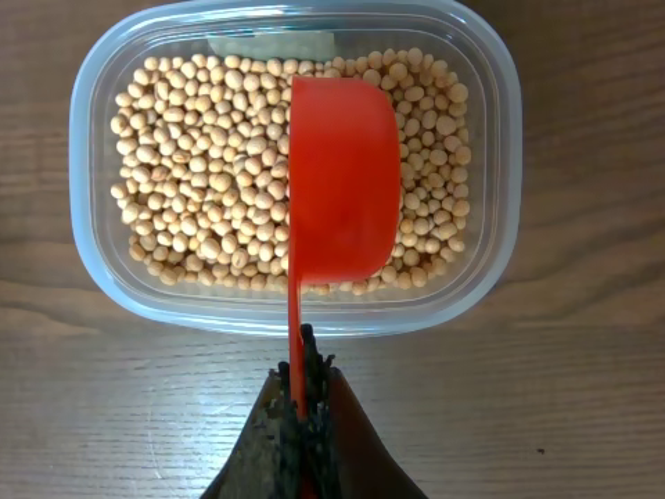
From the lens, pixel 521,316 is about 22.9 centimetres away.
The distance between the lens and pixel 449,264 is 17.1 centimetres.
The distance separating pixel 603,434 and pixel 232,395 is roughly 18.7 centimetres.
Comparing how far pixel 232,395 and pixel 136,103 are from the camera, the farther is pixel 232,395.
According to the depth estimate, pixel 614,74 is 22.1 centimetres from the camera.
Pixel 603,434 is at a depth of 23.2 centimetres.
